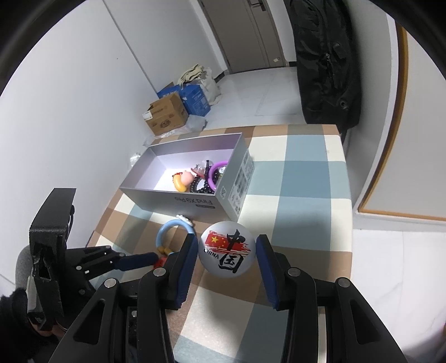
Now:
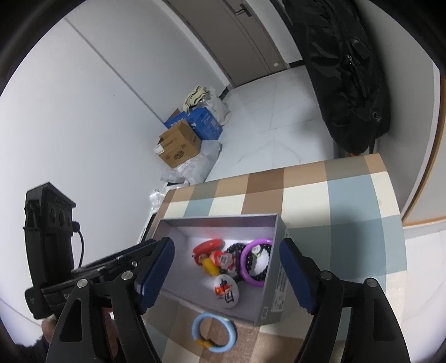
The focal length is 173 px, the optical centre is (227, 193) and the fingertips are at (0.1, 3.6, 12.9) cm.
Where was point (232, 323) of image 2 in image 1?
[193, 230]
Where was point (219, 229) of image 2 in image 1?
[195, 154]
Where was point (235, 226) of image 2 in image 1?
[208, 149]
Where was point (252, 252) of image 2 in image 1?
[219, 171]
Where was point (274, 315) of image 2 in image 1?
[230, 208]
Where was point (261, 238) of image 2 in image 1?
[226, 160]
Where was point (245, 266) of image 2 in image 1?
[211, 178]
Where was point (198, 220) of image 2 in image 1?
[181, 143]
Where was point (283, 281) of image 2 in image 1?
[241, 188]
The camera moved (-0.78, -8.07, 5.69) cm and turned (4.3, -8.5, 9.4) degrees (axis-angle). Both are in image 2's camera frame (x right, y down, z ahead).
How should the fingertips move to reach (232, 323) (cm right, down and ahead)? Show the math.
Match in image 1: (193, 230)
Lens distortion: too large to triangulate
Estimated depth: about 15.6 cm
Right of the camera: about 0.5 cm
Down from the camera: about 14.9 cm
Offset = (right, down, depth) - fingertips = (0.5, 14.9, 15.6) - (0.1, 3.6, 12.9) = (0.4, 11.3, 2.7) cm
Would closing now pinch that exact spot? no
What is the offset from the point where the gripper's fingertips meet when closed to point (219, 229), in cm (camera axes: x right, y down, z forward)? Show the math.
Match in image 1: (195, 154)
Lens distortion: small
Corrected for the turn = (195, 154) rotated by (-4.3, 8.5, -9.4) degrees = (216, 171)
Parallax in y = 171 - 229 = -58 px
Pixels from centre = 171 - 193 = -22 px
Depth = (focal length * move down - pixels from centre * move ahead) / parallax = (173 * (-8.07) - (-22) * 5.69) / (-58) = (-1396.11 - (-125.18)) / (-58) = -1270.93 / (-58) = 21.9 cm
Right of the camera = (x - centre x) * depth / focal length = (219 - 227) * 21.9 / 173 = -1.0 cm
Down from the camera = (y - centre y) * depth / focal length = (229 - 193) * 21.9 / 173 = 4.6 cm
Offset = (right, down, depth) - fingertips = (-1.0, 4.6, 21.9) - (0.1, 3.6, 12.9) = (-1.1, 1.0, 9.0) cm
Would closing now pinch that exact spot? no
